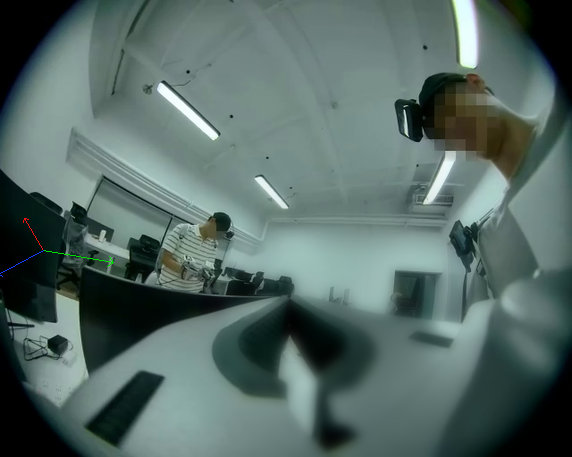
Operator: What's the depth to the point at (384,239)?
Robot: 2.85 meters
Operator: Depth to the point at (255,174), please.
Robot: 3.31 meters
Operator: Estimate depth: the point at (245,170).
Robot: 3.18 meters
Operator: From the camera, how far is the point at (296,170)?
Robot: 2.96 meters
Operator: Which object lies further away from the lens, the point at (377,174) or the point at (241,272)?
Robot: The point at (377,174)
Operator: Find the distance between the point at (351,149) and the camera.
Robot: 2.13 meters
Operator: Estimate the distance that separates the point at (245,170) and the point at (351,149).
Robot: 2.46 meters
